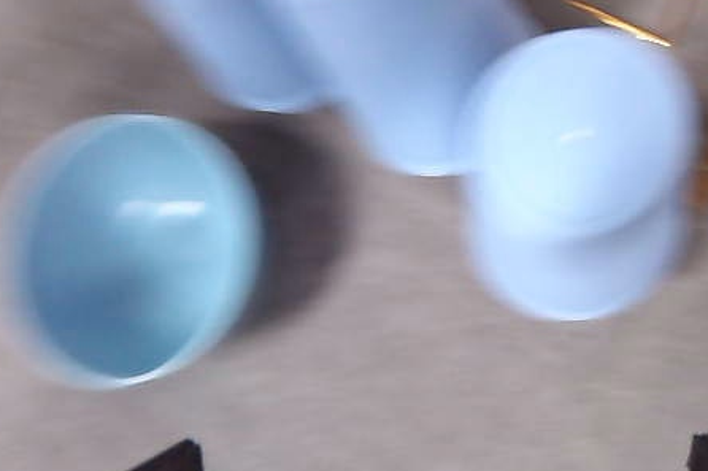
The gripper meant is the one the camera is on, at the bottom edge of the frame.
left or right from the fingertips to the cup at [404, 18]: left
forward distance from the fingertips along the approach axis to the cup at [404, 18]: 13 centimetres
